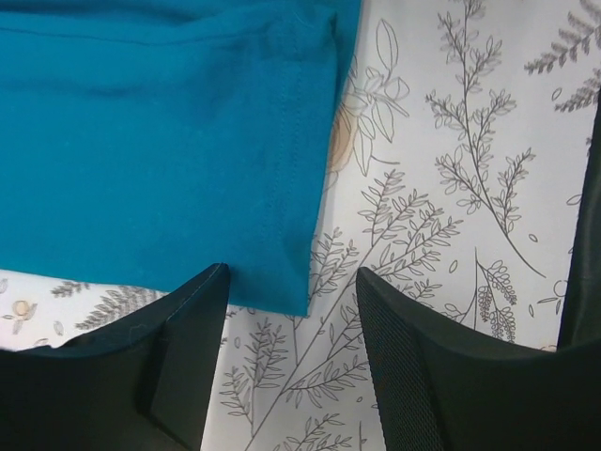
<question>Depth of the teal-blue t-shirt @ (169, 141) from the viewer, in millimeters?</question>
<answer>160 millimeters.</answer>
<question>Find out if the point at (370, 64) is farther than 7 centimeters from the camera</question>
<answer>Yep.</answer>
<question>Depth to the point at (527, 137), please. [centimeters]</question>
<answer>14.7 centimeters.</answer>
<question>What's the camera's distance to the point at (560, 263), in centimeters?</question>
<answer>14.9 centimeters.</answer>
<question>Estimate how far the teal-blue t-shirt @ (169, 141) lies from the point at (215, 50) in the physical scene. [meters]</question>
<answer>0.043 meters.</answer>
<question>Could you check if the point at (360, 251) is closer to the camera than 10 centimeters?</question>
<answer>Nope.</answer>
